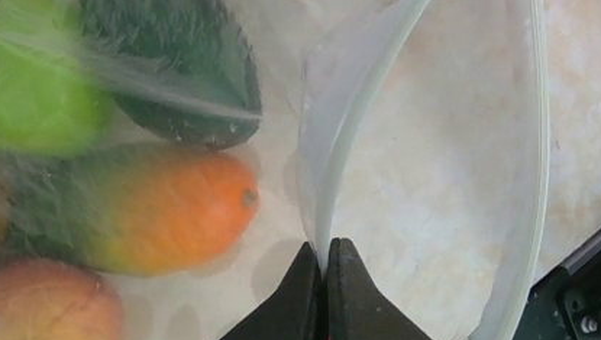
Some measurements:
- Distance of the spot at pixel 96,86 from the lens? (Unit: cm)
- 24.9 cm
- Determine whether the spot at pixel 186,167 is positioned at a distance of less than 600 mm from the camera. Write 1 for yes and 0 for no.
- 1
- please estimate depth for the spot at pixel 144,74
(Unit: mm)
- 249 mm
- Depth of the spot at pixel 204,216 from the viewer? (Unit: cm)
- 25.5 cm
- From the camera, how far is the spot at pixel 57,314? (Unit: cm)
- 25.2 cm
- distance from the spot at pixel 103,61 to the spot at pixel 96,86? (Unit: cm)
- 1.0 cm
